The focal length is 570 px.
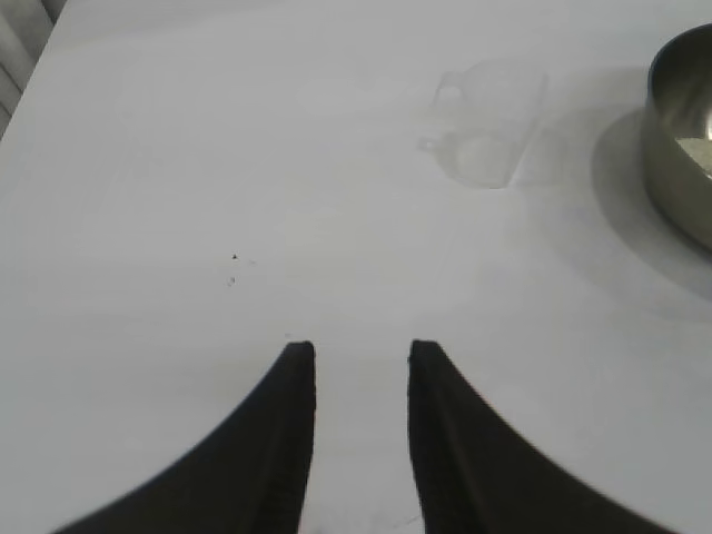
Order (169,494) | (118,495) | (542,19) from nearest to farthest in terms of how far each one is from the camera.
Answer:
(169,494) → (118,495) → (542,19)

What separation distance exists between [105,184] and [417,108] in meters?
0.273

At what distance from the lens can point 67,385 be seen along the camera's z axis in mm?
371

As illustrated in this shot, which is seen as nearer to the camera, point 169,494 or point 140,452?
point 169,494

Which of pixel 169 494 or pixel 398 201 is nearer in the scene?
pixel 169 494

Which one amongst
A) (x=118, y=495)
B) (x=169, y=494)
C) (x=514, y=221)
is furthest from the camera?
(x=514, y=221)

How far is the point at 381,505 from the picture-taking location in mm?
328

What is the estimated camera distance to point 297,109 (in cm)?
51.9

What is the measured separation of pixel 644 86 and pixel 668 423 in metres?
0.320

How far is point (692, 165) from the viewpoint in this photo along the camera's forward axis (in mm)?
362

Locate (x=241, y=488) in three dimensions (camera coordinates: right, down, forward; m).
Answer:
(-0.015, 0.028, 0.069)

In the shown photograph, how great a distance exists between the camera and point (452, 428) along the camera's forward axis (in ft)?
0.285

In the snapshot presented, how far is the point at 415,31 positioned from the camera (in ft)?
1.912

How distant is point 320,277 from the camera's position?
0.416 meters

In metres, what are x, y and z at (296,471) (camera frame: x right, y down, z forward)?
(-0.011, 0.037, 0.097)

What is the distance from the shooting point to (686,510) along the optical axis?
31.8cm

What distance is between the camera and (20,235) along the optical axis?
17.22 inches

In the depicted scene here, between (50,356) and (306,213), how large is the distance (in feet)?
0.663

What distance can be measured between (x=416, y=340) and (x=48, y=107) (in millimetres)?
393

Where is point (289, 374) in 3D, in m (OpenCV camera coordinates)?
(-0.013, 0.022, 0.102)

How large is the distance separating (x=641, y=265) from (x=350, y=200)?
21.9cm

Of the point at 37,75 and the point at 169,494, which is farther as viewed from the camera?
the point at 37,75

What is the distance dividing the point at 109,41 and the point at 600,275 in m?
0.504
